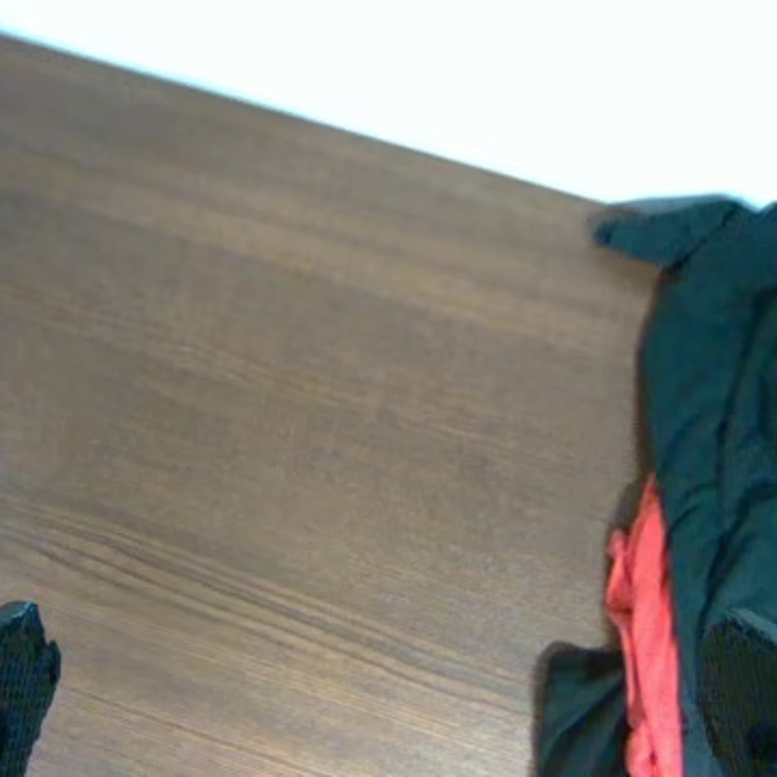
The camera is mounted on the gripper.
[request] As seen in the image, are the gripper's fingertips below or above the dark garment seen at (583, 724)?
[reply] above
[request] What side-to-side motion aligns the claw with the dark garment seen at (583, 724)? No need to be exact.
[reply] right 13 cm
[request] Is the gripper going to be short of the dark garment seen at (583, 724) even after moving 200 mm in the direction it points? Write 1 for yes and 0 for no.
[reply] 1
